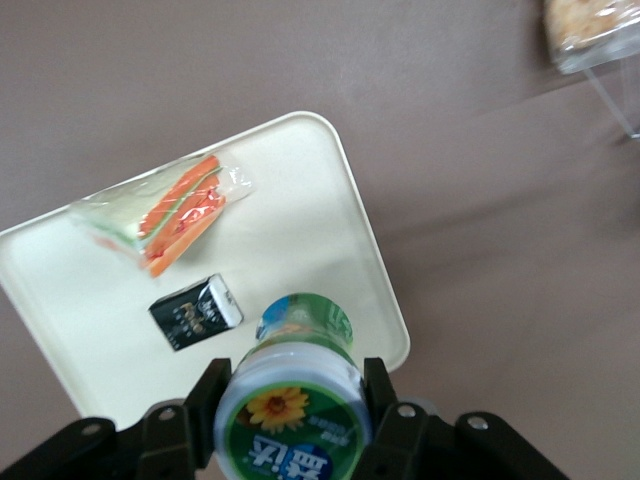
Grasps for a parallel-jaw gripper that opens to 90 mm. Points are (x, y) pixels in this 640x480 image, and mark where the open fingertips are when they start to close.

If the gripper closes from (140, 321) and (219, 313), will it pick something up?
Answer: No

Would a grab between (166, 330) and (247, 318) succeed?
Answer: Yes

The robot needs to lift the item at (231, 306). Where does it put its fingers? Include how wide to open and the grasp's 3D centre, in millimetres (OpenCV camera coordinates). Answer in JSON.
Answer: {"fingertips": [[158, 289], [237, 330]], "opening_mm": 90, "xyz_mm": [-129, 71, 392]}

